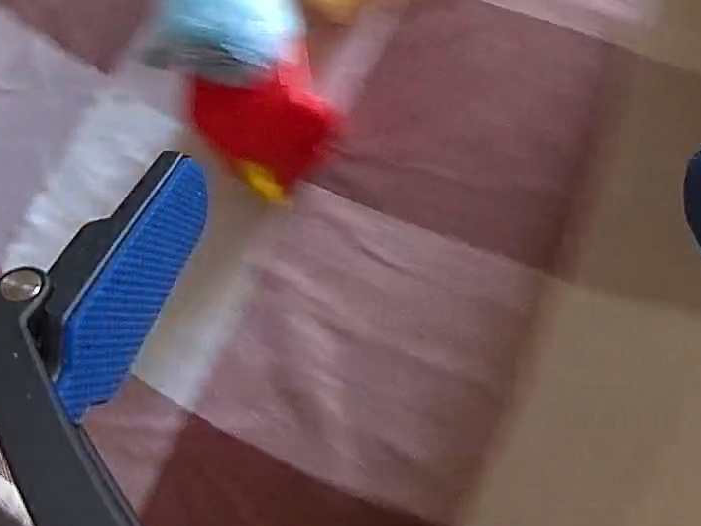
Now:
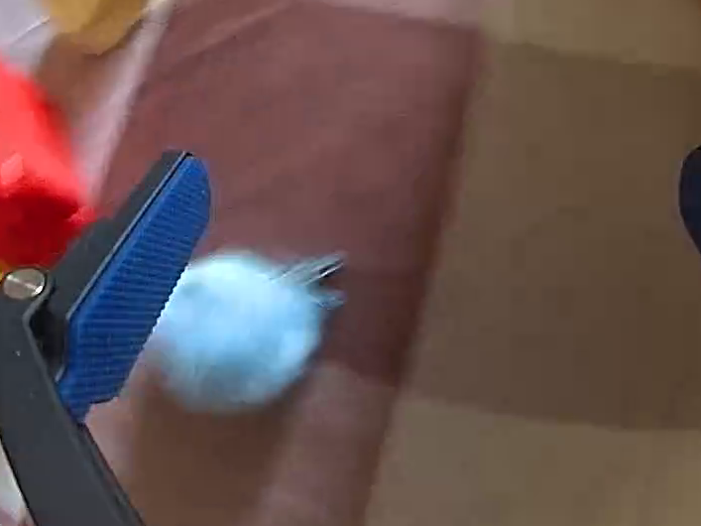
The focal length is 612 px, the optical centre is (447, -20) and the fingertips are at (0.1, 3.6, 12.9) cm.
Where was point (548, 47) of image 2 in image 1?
[672, 65]
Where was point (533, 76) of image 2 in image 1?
[662, 83]
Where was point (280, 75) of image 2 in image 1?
[487, 60]
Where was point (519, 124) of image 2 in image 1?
[650, 110]
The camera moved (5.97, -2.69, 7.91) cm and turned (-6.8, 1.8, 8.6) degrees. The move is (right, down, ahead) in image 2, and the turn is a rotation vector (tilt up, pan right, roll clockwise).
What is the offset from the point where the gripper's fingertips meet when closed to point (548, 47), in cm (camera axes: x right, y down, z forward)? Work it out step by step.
In image 1: (672, 65)
Lens distortion: too large to triangulate
Estimated depth ≈ 17.3 cm
Right of the camera = (x - centre x) × depth / focal length = (548 - 447) × 17.3 / 612 = 2.9 cm
Down from the camera = (y - centre y) × depth / focal length = (47 - (-20)) × 17.3 / 612 = 1.9 cm
From the fingertips = (right, down, depth) - fingertips = (2.9, 1.9, 17.3) - (0.1, 3.6, 12.9) = (2.8, -1.7, 4.4) cm
Between the fingers? no
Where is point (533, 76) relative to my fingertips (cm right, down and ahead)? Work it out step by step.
In image 1: (662, 83)
Lens distortion: too large to triangulate
Estimated depth ≈ 16.8 cm
Right of the camera = (x - centre x) × depth / focal length = (533 - 447) × 16.8 / 612 = 2.4 cm
Down from the camera = (y - centre y) × depth / focal length = (76 - (-20)) × 16.8 / 612 = 2.6 cm
From the fingertips = (right, down, depth) - fingertips = (2.4, 2.6, 16.8) - (0.1, 3.6, 12.9) = (2.3, -1.0, 3.9) cm
Between the fingers? no
